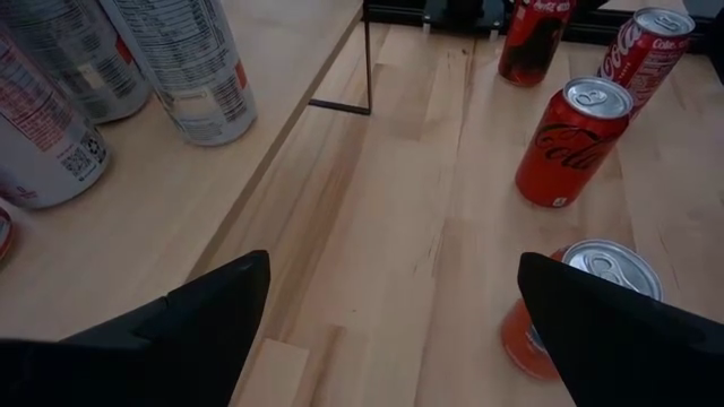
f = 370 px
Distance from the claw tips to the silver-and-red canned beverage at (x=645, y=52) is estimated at 41.9 centimeters.
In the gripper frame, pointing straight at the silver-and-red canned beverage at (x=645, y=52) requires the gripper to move up.
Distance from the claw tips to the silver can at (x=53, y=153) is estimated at 21.3 centimeters.
